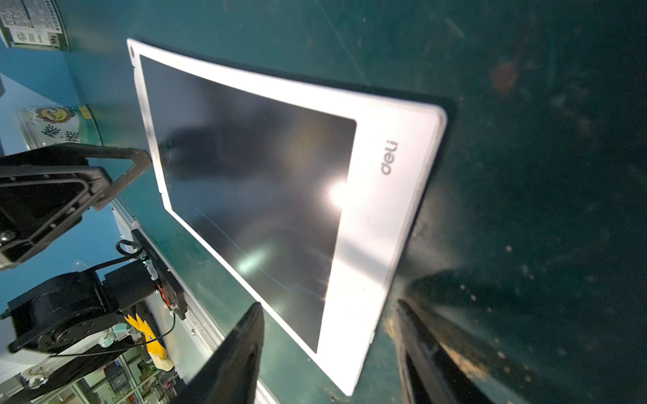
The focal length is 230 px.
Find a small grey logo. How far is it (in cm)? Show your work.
Pixel: (392, 145)
Opposite edges: (384, 174), (392, 141)
Span in pixels = √((392 - 384)² + (174 - 141)²) = 34 px
Real span ≈ 1.1 cm
Distance from the camera = focal length · real span / span in pixels = 230 · 1.1 / 34 = 7.4 cm
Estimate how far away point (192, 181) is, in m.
0.193
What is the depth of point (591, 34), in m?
0.047
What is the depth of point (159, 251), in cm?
37.0
